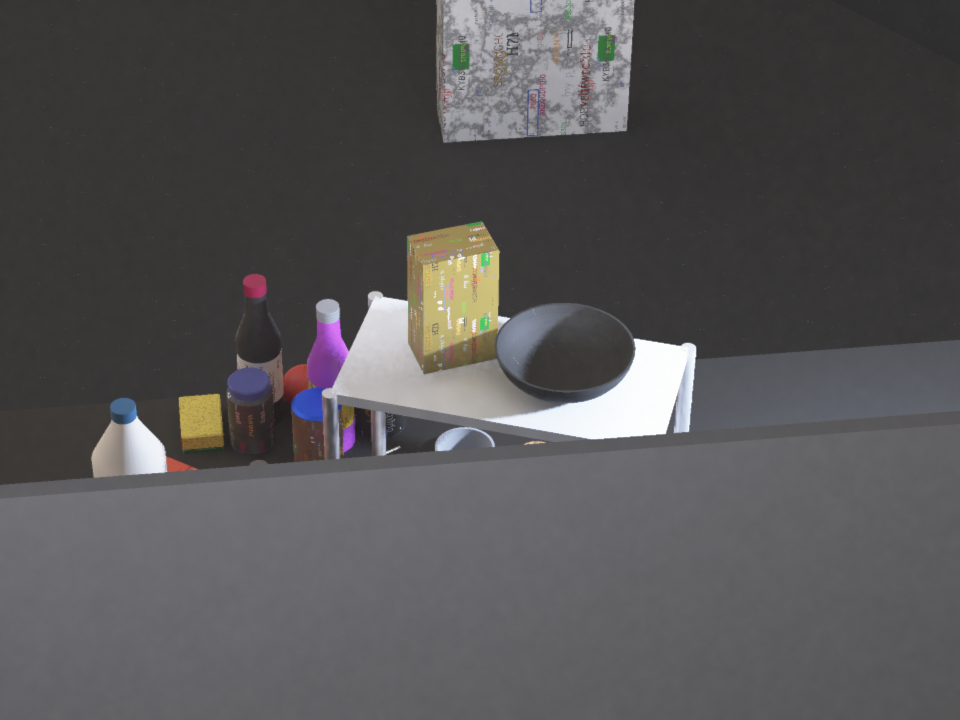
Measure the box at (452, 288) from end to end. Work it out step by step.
Physical span ≈ 17.6 cm
Edges: (452, 227), (454, 367)
Apparent span = sqrt((454 - 452)^2 + (367 - 227)^2) = 140 px
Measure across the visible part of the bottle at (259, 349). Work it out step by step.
Physical span ≈ 5.9 cm
Edges: (236, 351), (280, 348)
Apparent span = sqrt((280 - 236)^2 + (351 - 348)^2) = 44 px
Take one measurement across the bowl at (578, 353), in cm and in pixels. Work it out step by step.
Physical span ≈ 16.7 cm
Edges: (495, 353), (634, 353)
Apparent span = 634 - 495 = 139 px
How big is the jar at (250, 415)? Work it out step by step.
Physical span ≈ 12.0 cm
Edges: (248, 367), (253, 454)
Apparent span = sqrt((253 - 248)^2 + (454 - 367)^2) = 87 px
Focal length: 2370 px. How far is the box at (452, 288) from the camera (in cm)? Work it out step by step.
Depth = focal length * physical span / apparent span = 2370 * 17.6 / 140 = 297.9 cm
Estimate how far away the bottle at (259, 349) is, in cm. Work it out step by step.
Depth = focal length * physical span / apparent span = 2370 * 5.9 / 44 = 317.8 cm
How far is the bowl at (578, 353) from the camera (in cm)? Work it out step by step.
Depth = focal length * physical span / apparent span = 2370 * 16.7 / 139 = 284.7 cm
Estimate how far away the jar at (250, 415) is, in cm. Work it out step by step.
Depth = focal length * physical span / apparent span = 2370 * 12.0 / 87 = 326.9 cm
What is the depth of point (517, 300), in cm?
462.1
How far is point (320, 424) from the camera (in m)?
3.071
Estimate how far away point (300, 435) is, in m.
3.092
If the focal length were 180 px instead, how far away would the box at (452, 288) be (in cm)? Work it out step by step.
Depth = focal length * physical span / apparent span = 180 * 17.6 / 140 = 22.6 cm
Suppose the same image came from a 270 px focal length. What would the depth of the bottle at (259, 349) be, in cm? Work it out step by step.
Depth = focal length * physical span / apparent span = 270 * 5.9 / 44 = 36.2 cm
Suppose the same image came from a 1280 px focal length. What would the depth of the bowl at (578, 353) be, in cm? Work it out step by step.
Depth = focal length * physical span / apparent span = 1280 * 16.7 / 139 = 153.8 cm
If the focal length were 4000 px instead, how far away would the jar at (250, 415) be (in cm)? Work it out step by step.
Depth = focal length * physical span / apparent span = 4000 * 12.0 / 87 = 551.7 cm
